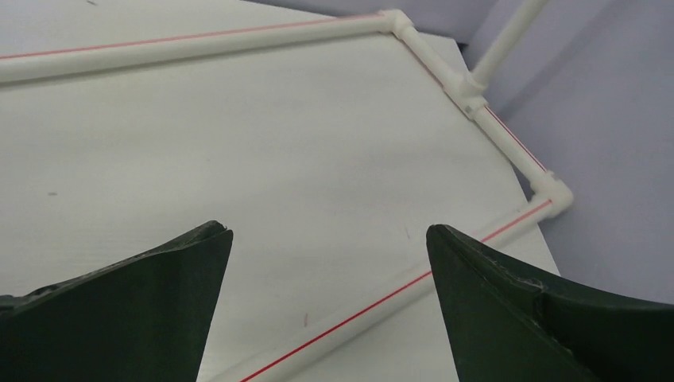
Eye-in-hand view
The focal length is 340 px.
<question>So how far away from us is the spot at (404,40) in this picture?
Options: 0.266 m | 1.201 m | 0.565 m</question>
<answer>0.565 m</answer>
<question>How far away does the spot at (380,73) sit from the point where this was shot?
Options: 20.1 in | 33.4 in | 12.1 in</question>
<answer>20.1 in</answer>
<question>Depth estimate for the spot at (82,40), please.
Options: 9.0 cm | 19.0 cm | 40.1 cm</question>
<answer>40.1 cm</answer>
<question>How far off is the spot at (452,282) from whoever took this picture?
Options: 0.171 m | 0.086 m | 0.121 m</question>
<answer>0.121 m</answer>
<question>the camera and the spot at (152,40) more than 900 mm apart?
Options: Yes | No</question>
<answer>No</answer>
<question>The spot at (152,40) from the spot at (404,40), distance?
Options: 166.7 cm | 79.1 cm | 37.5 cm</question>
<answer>37.5 cm</answer>
